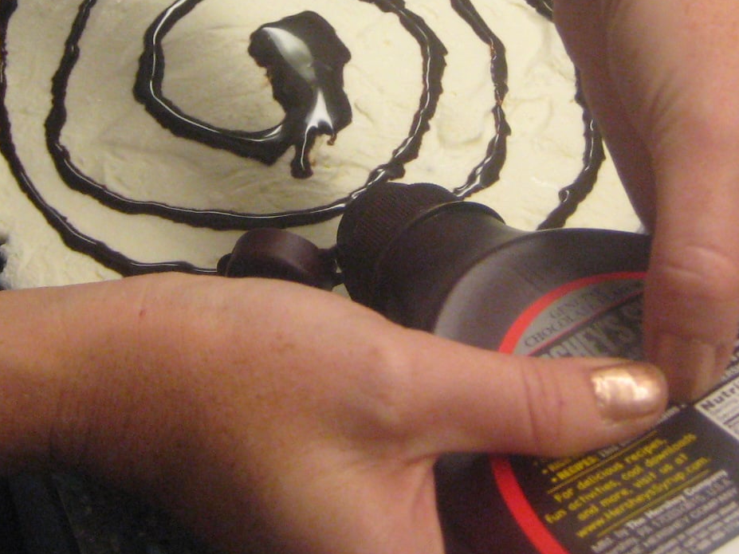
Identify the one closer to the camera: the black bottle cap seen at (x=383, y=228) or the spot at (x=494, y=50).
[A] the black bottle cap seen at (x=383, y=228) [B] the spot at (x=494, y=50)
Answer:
A
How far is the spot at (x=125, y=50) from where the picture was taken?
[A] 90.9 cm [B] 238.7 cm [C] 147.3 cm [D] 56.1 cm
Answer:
D
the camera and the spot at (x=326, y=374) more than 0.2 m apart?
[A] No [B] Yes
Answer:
B
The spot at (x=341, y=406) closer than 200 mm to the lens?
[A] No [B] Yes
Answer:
A
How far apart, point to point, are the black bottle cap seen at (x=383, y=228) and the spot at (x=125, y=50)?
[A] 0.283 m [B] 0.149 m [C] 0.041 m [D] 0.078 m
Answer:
B
